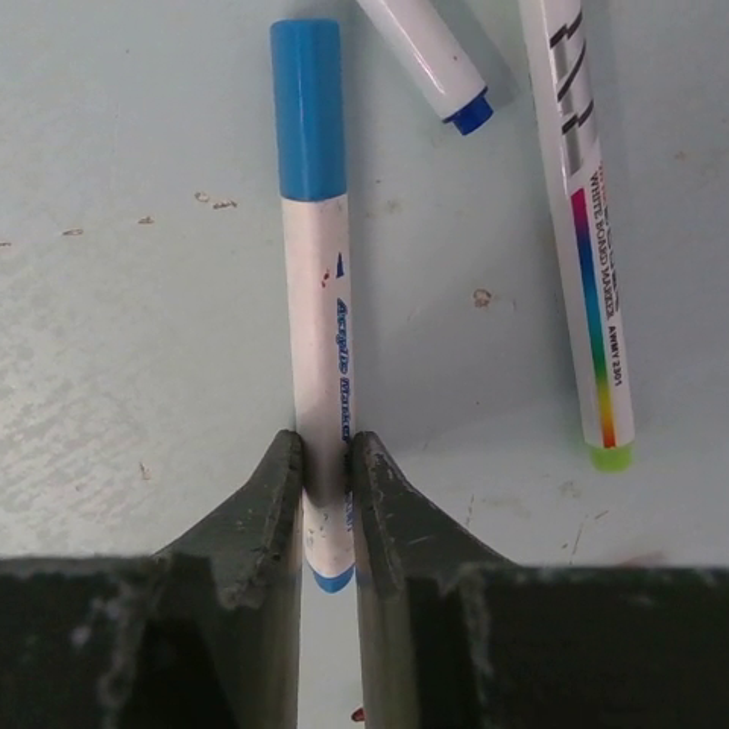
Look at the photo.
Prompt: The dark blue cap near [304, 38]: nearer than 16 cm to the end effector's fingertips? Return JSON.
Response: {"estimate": true}

